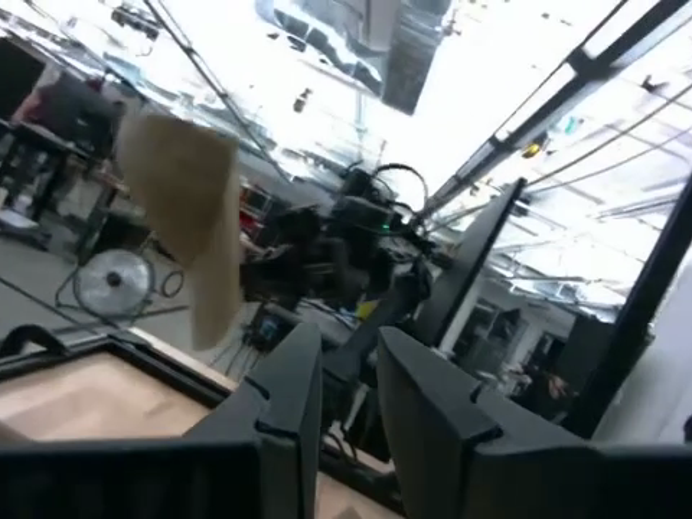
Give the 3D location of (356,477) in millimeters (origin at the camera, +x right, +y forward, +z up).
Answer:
(17, 831, -391)

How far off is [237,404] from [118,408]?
2.374ft

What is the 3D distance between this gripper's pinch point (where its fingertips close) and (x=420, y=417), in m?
0.04

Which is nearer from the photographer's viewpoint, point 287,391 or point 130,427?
point 287,391

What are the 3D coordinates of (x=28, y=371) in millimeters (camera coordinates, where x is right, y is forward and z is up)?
(-461, 636, -162)

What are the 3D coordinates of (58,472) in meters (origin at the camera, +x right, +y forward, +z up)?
(-0.022, 0.034, -0.016)

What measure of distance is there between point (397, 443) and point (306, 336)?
0.03 meters

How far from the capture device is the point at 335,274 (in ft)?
1.79

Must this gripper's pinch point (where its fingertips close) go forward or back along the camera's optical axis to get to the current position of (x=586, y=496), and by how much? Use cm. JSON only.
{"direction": "back", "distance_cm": 7.0}

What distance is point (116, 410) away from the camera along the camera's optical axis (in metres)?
0.67

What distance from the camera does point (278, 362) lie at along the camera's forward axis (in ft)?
0.27

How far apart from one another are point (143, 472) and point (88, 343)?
893 mm

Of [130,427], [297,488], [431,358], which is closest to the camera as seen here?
[297,488]

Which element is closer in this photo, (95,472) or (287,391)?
(95,472)

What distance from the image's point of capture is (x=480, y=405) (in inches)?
2.75

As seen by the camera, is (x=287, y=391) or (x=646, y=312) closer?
(x=287, y=391)

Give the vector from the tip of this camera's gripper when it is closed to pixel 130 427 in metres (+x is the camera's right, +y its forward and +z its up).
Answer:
(-0.313, 0.536, -0.222)

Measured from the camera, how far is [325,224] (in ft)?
1.87

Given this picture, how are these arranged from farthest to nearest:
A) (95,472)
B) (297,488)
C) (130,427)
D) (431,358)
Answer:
(130,427) → (431,358) → (297,488) → (95,472)

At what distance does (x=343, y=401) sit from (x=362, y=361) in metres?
0.07

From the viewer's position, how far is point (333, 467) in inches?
32.85

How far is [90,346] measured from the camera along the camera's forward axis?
0.79 metres

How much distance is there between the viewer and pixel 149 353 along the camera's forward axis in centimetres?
90.0

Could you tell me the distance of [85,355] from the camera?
78.3cm

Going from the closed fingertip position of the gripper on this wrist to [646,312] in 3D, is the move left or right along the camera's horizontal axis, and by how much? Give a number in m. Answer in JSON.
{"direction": "right", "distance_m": 0.488}

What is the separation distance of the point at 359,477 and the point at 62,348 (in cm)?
55.3
